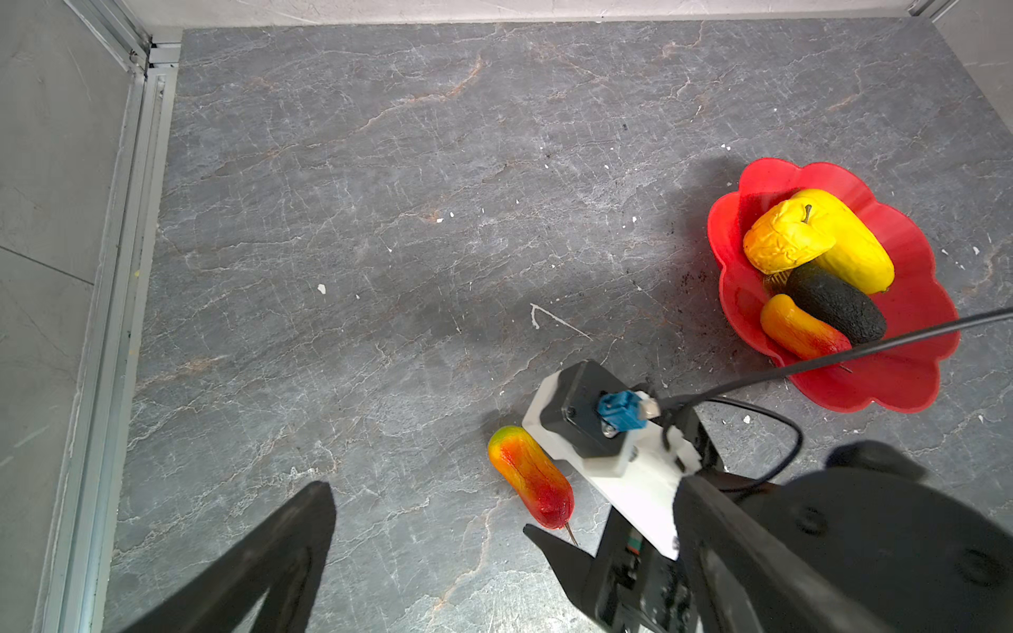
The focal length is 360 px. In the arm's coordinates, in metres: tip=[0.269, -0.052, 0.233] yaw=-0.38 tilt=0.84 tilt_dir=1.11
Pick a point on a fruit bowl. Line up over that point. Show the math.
Fruit bowl: pixel (898, 384)
Spot straight below the gripper: (479, 469)
Offset right in the image ~ 0.381 m
Offset up in the image ~ 0.062 m
Image right, in the arm's axes = (cos(yaw), sin(yaw)) = (cos(-0.38), sin(-0.38)) = (0.929, -0.371)
Image up, in the arm's axes = (-sin(yaw), cos(yaw)) = (0.371, 0.929)
Move = offset right * image right + offset up * image up = 0.381 * (0.929, -0.371) + 0.062 * (0.371, 0.929) = (0.377, -0.084) m
Goal = tip + move = (0.269, -0.052) + (0.377, -0.084) = (0.646, -0.136) m
Length of the move = sqrt(0.377**2 + (-0.084)**2) = 0.386 m
Already lined up (within 0.02 m)? 0.386 >= 0.02, so no
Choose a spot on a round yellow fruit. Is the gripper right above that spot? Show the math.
Round yellow fruit: pixel (784, 241)
Spot straight below the gripper: (479, 469)
Offset right in the image ~ 0.297 m
Offset up in the image ~ 0.191 m
Image right, in the arm's axes = (cos(yaw), sin(yaw)) = (cos(-0.38), sin(-0.38)) = (0.929, -0.371)
Image up, in the arm's axes = (-sin(yaw), cos(yaw)) = (0.371, 0.929)
Move = offset right * image right + offset up * image up = 0.297 * (0.929, -0.371) + 0.191 * (0.371, 0.929) = (0.347, 0.067) m
Goal = tip + move = (0.269, -0.052) + (0.347, 0.067) = (0.616, 0.015) m
Length of the move = sqrt(0.347**2 + 0.067**2) = 0.353 m
Lined up (within 0.02 m)? 0.353 >= 0.02, so no
